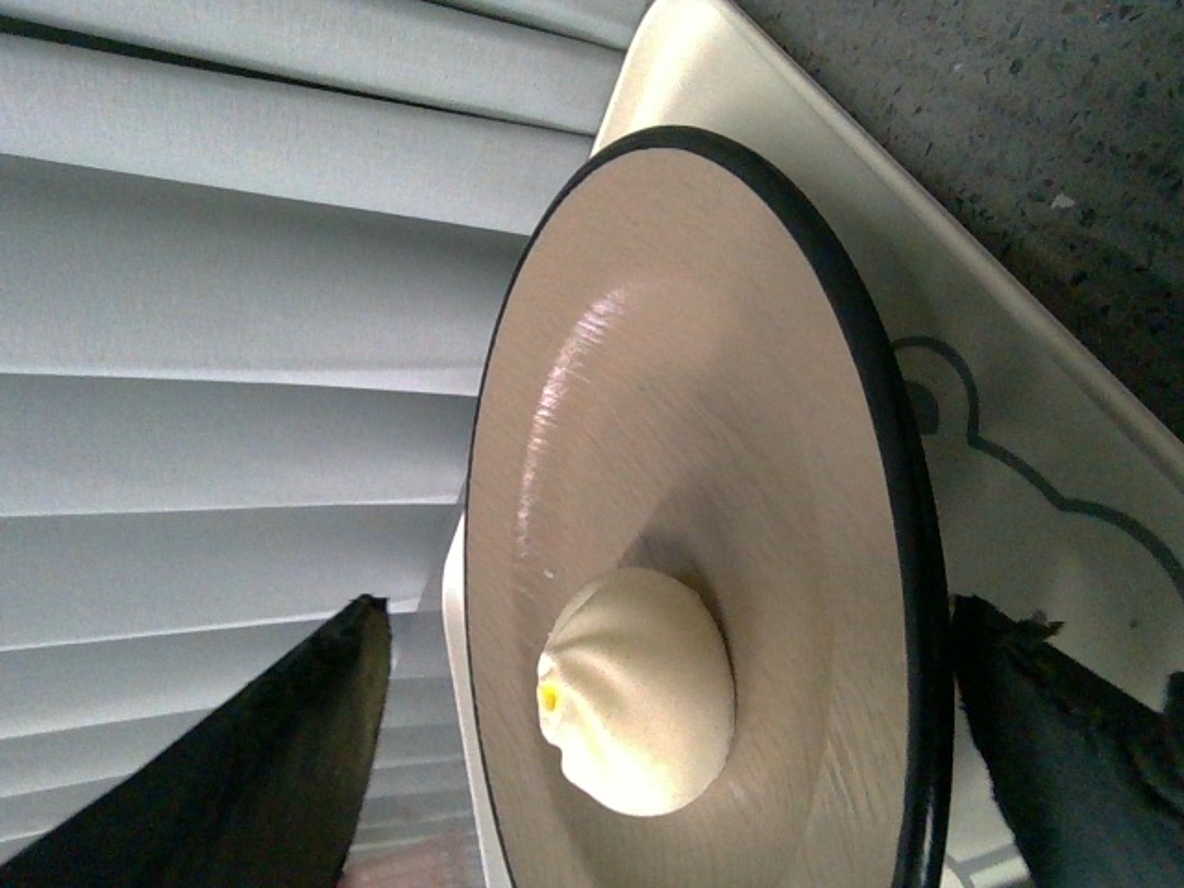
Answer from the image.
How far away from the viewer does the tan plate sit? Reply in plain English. The distance from the camera to the tan plate is 16.5cm.
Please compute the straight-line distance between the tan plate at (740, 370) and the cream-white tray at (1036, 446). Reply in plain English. As the crow flies, the tan plate to the cream-white tray is 6.1cm.
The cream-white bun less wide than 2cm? no
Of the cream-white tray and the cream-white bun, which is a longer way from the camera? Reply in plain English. Measured from the camera, the farther of the cream-white tray and the cream-white bun is the cream-white bun.
